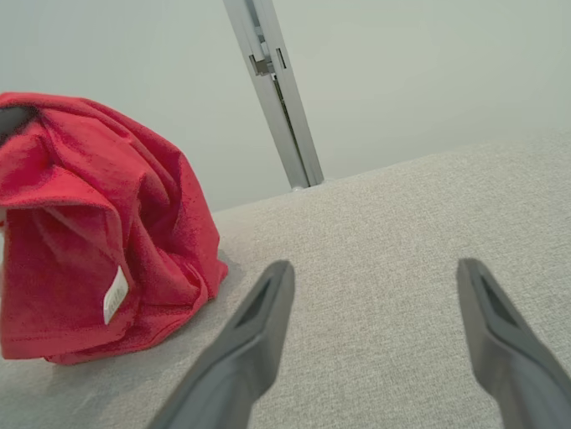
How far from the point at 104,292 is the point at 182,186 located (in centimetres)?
8.9

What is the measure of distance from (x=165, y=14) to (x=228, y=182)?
0.315m

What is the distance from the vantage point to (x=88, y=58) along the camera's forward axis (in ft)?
2.647

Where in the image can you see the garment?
(91, 233)

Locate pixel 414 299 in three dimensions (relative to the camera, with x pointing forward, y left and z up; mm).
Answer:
(277, -90, -59)

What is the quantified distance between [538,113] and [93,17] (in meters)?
0.829

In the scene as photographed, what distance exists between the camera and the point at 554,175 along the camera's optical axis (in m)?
0.362

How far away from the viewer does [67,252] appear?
0.952 ft

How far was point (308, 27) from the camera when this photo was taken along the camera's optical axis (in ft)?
2.439

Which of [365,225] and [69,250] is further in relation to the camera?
[365,225]

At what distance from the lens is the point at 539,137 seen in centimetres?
45.7

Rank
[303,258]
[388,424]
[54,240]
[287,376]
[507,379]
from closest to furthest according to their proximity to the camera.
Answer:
1. [507,379]
2. [388,424]
3. [287,376]
4. [54,240]
5. [303,258]

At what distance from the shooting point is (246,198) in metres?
0.903

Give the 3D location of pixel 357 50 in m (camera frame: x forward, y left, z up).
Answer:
(0.750, -0.131, 0.294)

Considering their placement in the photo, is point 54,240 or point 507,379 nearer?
point 507,379

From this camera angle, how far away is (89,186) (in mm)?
274

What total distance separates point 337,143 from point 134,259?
591mm

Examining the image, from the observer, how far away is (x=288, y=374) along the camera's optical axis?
0.258 meters
